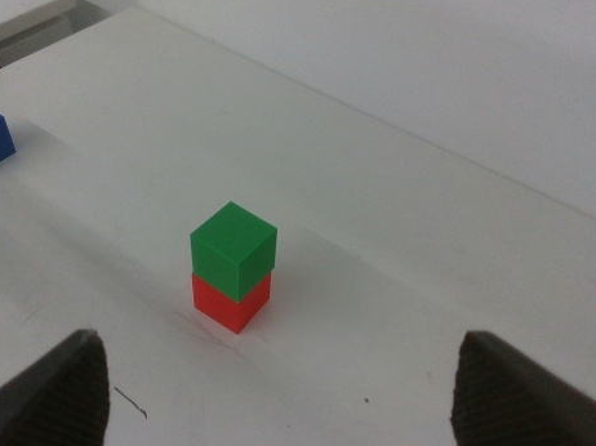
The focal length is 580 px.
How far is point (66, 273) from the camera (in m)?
0.55
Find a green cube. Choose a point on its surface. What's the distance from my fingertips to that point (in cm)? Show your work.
Where the fingertips would meet: at (287, 369), depth ≈ 11.9 cm
Green cube: at (235, 239), depth ≈ 45.3 cm
Forward = object depth - fingertip depth = 45.3 - 11.9 = 33.4 cm
Right of the fingertips ≈ -2.2 cm
Down from the fingertips ≈ -1.2 cm
Straight-line distance = √(forward² + right² + down²) = √(33.4² + (-2.2)² + (-1.2)²) = 33.5 cm
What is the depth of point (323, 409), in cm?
47.4
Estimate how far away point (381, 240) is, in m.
0.60
